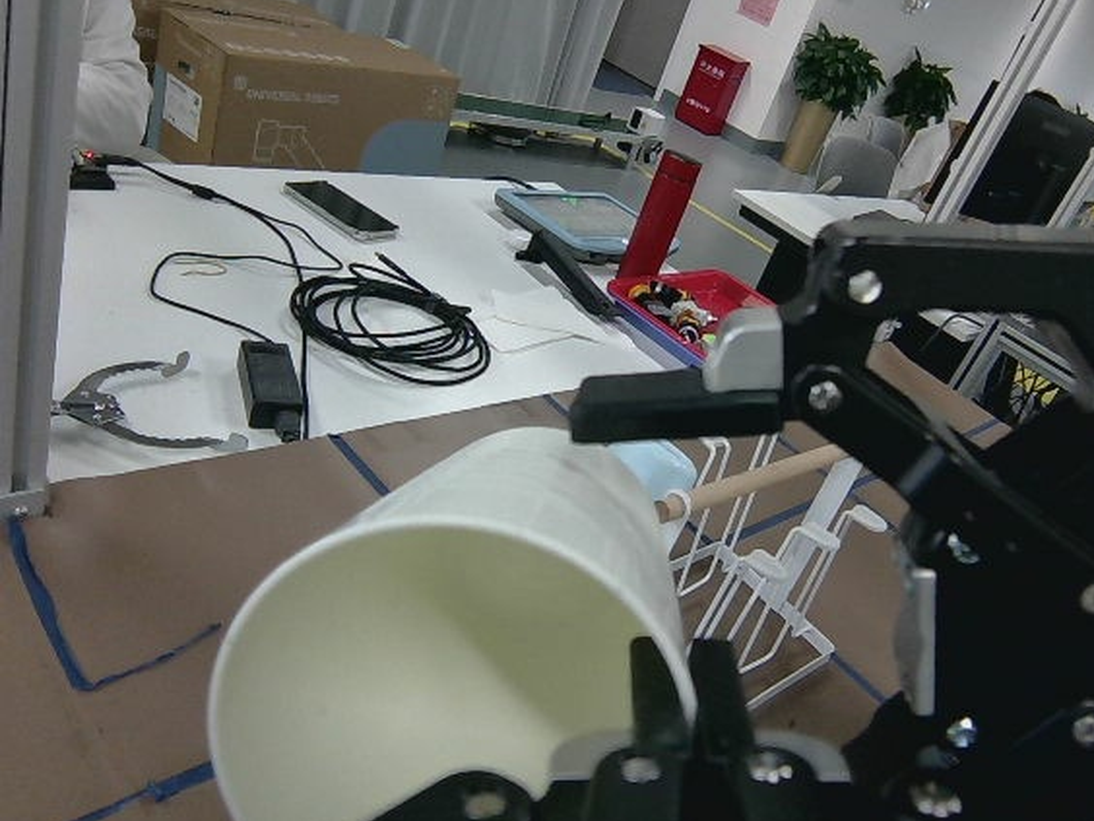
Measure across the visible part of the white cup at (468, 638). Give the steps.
True span: about 8.9 cm
Edge pixels: (216, 766), (661, 541)
Span in the image = sqrt((661 - 216)^2 + (766 - 541)^2) = 499 px
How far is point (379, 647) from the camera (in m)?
0.194
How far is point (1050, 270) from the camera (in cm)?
15.0
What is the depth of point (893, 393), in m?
0.164
